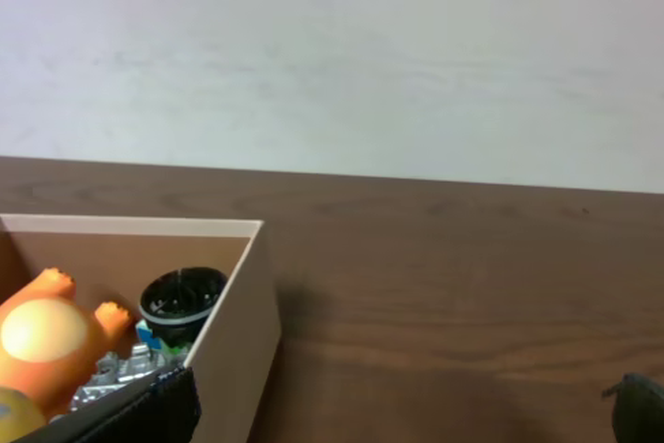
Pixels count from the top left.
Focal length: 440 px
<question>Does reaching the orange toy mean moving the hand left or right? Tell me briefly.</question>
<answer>Left!</answer>
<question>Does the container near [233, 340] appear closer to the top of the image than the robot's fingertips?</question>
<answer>Yes.</answer>
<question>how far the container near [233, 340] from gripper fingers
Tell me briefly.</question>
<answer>roughly 18 cm</answer>
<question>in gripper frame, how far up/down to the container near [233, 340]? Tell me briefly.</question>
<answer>You'd move 8 cm down.</answer>
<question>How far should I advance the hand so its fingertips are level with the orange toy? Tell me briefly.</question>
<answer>About 12 cm, forward only.</answer>
